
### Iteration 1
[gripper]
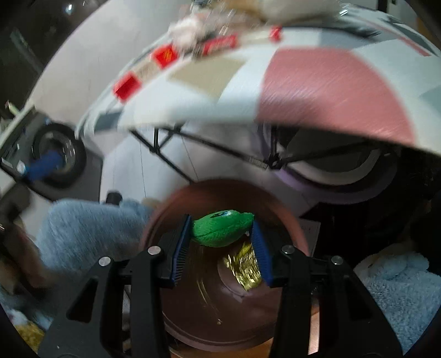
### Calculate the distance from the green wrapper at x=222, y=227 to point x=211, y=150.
Approximately 26.9 inches.


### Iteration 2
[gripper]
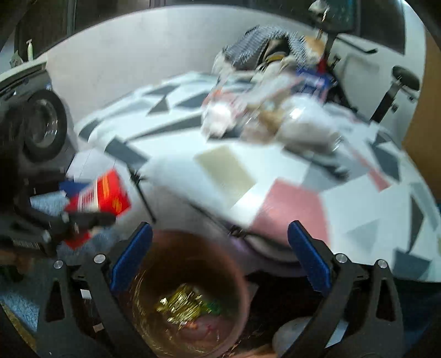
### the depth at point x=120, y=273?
Looks like 2.4 inches.

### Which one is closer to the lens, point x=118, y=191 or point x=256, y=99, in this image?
Point x=118, y=191 is in front.

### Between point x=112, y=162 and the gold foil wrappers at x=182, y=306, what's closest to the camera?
Going with the gold foil wrappers at x=182, y=306.

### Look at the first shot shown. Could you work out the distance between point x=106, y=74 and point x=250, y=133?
approx 41.4 inches


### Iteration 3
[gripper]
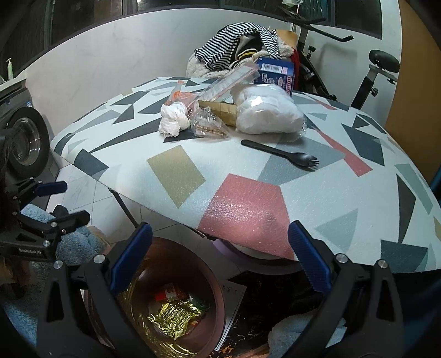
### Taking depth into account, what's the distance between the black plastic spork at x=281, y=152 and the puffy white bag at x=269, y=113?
About 2.2 inches apart.

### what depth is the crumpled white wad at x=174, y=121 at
It's 8.7 inches away.


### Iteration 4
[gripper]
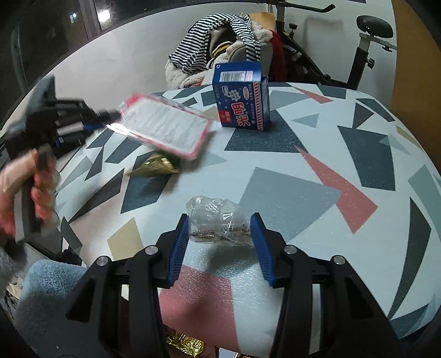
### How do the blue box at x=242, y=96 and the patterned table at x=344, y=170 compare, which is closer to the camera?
The patterned table is closer.

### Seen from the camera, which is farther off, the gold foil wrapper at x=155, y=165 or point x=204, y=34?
Probably point x=204, y=34.

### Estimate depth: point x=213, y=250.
Depth: 5.7 inches.

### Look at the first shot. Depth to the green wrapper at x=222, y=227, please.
Looks like 4.0 inches.

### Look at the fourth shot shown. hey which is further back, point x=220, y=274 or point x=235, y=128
Point x=235, y=128 sits farther back.

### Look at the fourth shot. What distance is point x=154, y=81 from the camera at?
37.7 inches.

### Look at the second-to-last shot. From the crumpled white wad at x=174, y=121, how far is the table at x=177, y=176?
I get 3.5 inches.

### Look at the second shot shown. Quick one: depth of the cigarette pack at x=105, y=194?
Approximately 4.9 inches.

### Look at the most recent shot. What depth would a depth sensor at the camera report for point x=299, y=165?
Roughly 7.7 inches from the viewpoint.

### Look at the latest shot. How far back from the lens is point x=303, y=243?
Looks like 5.1 inches.

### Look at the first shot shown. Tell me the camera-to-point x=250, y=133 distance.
Point x=250, y=133 sits about 28.5 inches away.

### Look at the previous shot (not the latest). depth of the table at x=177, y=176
It's about 7.0 inches away.

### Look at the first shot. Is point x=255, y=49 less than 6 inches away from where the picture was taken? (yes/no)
Yes.

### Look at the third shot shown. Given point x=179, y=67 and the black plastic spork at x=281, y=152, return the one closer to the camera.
That would be the black plastic spork at x=281, y=152.

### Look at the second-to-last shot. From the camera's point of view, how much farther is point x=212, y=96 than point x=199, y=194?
Roughly 4.2 inches.

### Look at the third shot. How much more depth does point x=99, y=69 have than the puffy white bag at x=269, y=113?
by 21.5 inches

